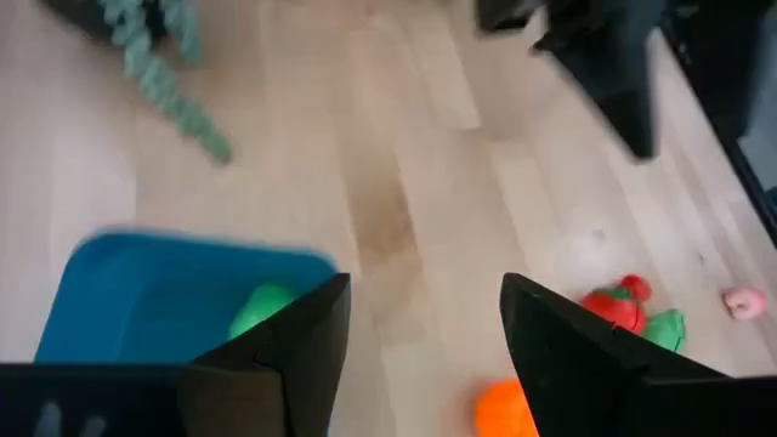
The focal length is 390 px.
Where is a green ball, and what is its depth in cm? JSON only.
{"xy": [271, 296], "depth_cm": 22.3}
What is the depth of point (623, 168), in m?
0.408
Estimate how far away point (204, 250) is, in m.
0.198
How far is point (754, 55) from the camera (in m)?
0.188
